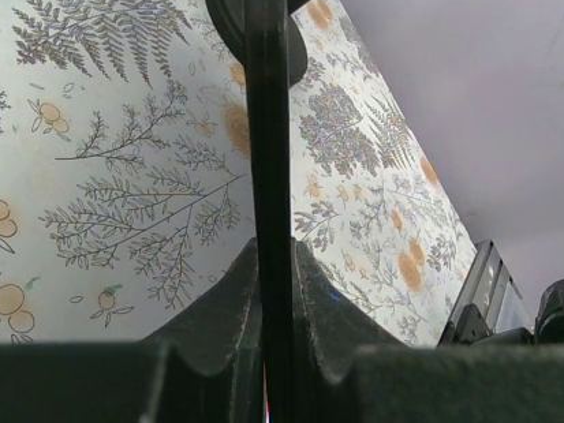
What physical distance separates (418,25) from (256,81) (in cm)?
70.0

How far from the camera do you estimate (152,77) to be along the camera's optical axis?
12.74 inches

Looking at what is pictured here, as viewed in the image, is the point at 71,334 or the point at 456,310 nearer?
the point at 71,334

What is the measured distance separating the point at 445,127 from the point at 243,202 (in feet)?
1.546

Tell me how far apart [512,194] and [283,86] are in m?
0.718

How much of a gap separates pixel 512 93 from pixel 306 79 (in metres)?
0.329

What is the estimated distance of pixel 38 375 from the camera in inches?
1.29

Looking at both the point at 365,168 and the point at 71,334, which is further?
the point at 365,168

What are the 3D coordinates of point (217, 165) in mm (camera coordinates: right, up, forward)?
(-41, 29, 339)

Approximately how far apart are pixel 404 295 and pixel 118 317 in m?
0.299

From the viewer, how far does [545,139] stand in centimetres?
68.1

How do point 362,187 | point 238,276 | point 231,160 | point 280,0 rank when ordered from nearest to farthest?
point 280,0, point 238,276, point 231,160, point 362,187

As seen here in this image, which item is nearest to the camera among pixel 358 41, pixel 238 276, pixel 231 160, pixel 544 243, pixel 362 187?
pixel 238 276

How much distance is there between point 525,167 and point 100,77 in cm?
59.1

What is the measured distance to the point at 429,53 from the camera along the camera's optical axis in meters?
0.711

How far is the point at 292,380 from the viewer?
0.313ft

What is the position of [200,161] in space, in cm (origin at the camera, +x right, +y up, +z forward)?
(-5.0, 3.1, 32.7)

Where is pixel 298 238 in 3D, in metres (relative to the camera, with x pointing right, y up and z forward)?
(0.011, -0.018, 0.377)

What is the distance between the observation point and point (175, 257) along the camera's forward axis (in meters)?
0.278

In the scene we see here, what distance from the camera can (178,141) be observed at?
1.043 ft

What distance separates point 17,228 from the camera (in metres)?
0.216

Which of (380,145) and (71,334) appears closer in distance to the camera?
(71,334)

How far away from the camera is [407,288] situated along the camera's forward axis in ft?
1.593
